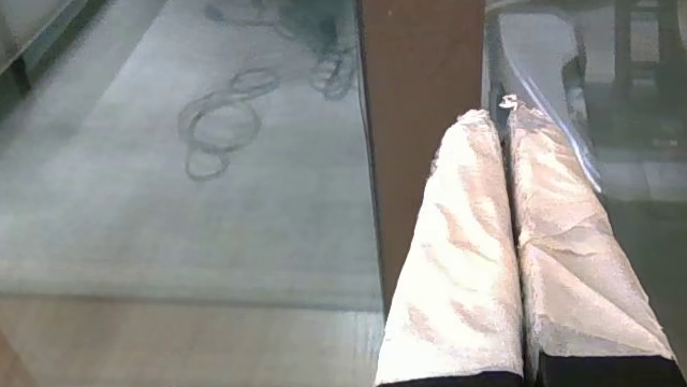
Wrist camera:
What's the depth to the spot at (675, 23)? (in millimetres) Answer in a sentence. -> That's 516 mm.
Can you tell how far the spot at (543, 3) is from the camera? (in millimetres) Answer in a sentence. -> That's 503 mm.
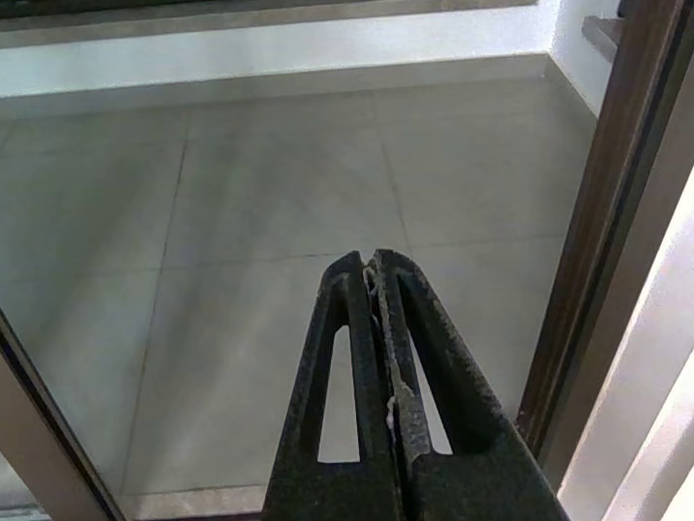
What's the depth to the spot at (451, 32)? (in millimetres) Answer in a sentence. -> That's 2197 mm.
Can you tell how far the spot at (120, 502) is from the camera? (in millimetres) Answer in a sentence. -> That's 1094 mm.
